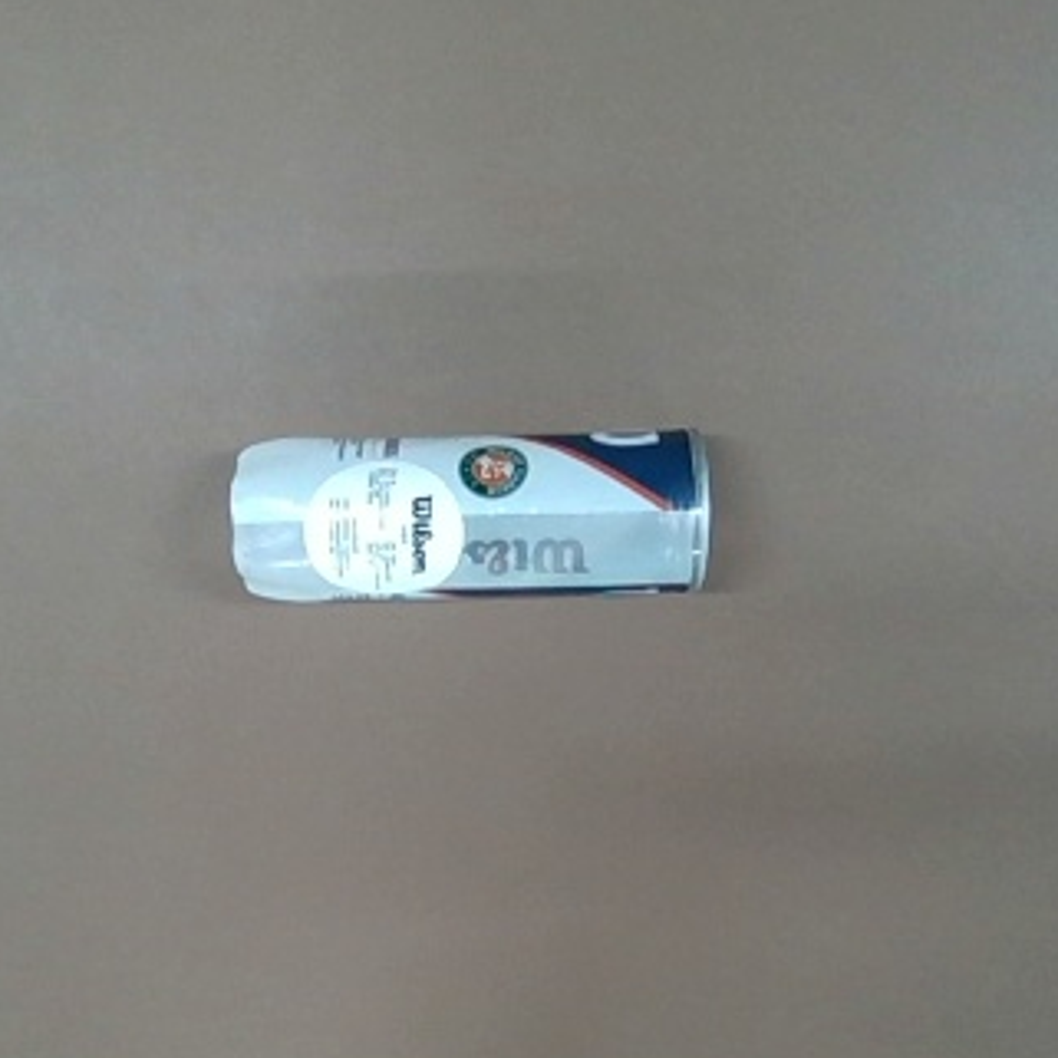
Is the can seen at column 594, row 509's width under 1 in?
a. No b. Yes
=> a
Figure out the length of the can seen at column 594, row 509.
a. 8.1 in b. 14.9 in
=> a
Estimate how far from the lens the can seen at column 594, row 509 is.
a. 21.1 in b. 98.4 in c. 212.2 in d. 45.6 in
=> a
